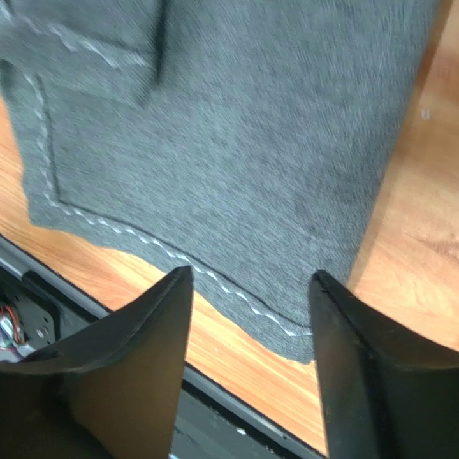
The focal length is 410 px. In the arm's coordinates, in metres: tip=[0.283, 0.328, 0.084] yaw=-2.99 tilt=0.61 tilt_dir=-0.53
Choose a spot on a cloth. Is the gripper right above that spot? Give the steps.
Cloth: pixel (208, 110)
Spot straight below the gripper: (315, 202)
Error right in the image ~ -0.059 m
Error up in the image ~ 0.038 m
Image right, in the arm's axes = (cos(yaw), sin(yaw)) = (cos(-2.99), sin(-2.99)) = (-0.989, -0.151)
Image up, in the arm's axes = (-sin(yaw), cos(yaw)) = (0.151, -0.989)
Move = error right * image right + error up * image up = -0.059 * (-0.989, -0.151) + 0.038 * (0.151, -0.989) = (0.064, -0.029) m
New position = tip + move = (0.283, 0.328) + (0.064, -0.029) = (0.347, 0.299) m
Length of the move = sqrt(0.064**2 + (-0.029)**2) = 0.070 m
Lined up (within 0.02 m)? 0.070 >= 0.02, so no
